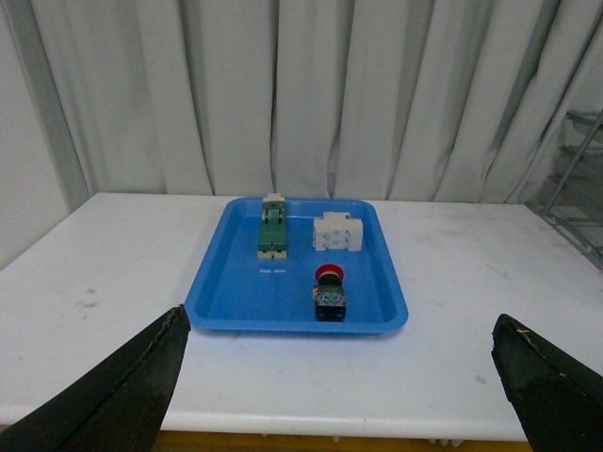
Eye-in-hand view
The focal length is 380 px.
How far into the scene is the spot at (529, 424), counting from the camera?
Looking through the camera, the spot at (529, 424) is about 8.5 centimetres away.
The spot at (268, 349) and the spot at (334, 27): which one is nearer to the camera?
Comparing how far the spot at (268, 349) and the spot at (334, 27) are from the camera, the nearer is the spot at (268, 349).
Give the depth of the button seen at (330, 293) relative to the camera.
From the viewpoint of this photo, the button seen at (330, 293) is 46.3 centimetres away.
Can you tell how far the spot at (501, 86) is from the camera?
The scene depth at the spot at (501, 86) is 60.8 centimetres.
depth from camera for the spot at (378, 249)
The distance between the lens and the spot at (378, 249) is 55.6 centimetres.
